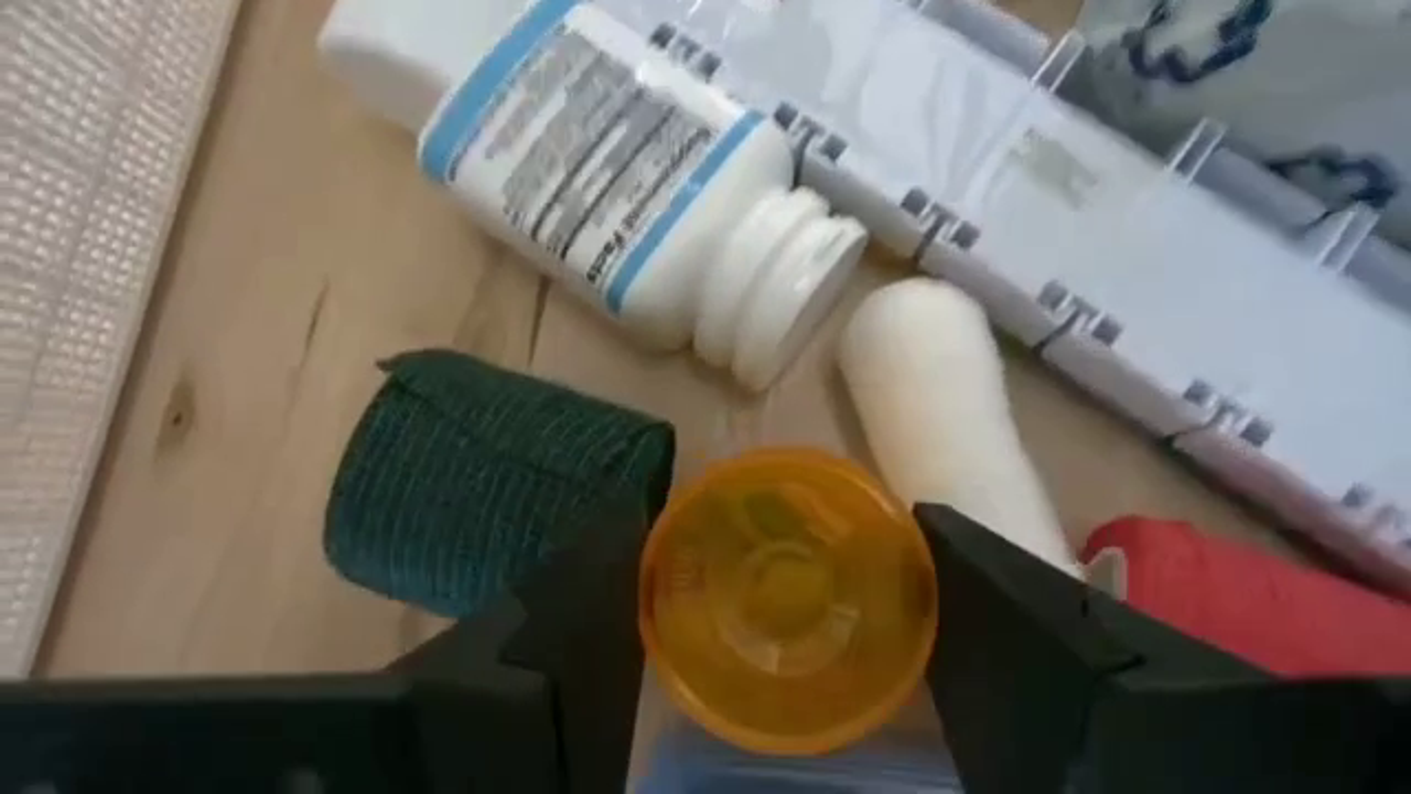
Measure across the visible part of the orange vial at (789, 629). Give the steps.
Real size ≈ 3.8 cm
Edges: (789, 448), (789, 753)
Size in the image = 753 - 448 = 305 px
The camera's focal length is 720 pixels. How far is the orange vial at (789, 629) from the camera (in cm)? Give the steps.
Distance = focal length * real size / size in the image = 720 * 3.8 / 305 = 9.0 cm
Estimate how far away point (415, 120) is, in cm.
16.0
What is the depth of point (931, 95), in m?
0.144
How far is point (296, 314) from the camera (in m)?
0.173
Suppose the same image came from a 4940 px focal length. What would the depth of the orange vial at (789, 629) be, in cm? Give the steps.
Distance = focal length * real size / size in the image = 4940 * 3.8 / 305 = 61.5 cm
